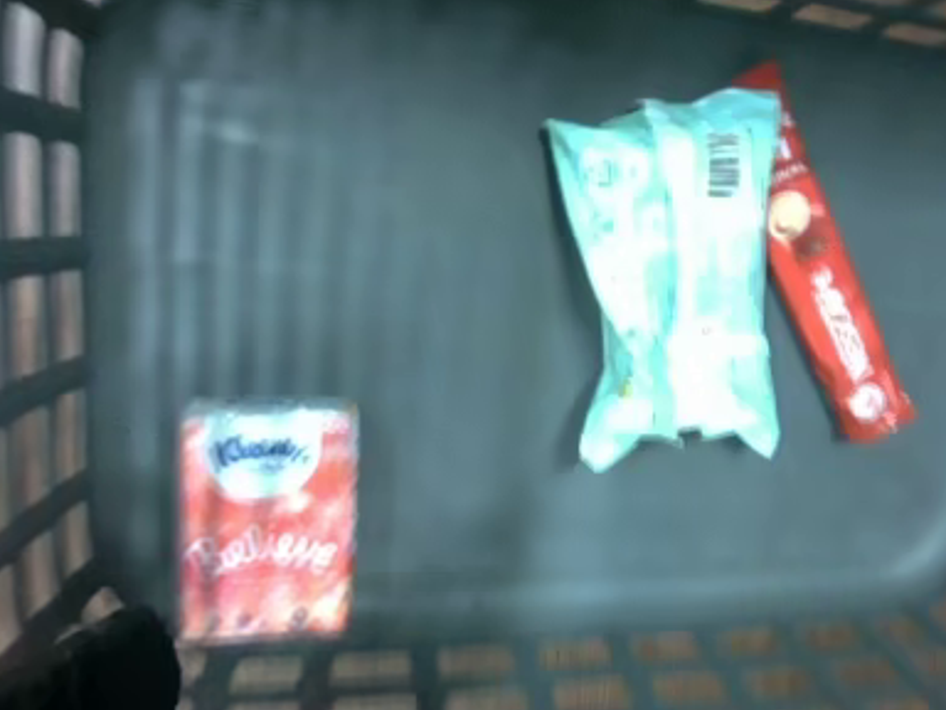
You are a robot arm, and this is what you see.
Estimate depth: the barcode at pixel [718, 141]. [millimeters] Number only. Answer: 271
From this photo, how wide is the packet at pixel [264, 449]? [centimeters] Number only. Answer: 5.1
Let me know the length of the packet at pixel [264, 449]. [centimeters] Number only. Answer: 7.4
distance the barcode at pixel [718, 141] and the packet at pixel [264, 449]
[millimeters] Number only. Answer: 178
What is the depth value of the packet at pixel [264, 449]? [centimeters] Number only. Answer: 24.6
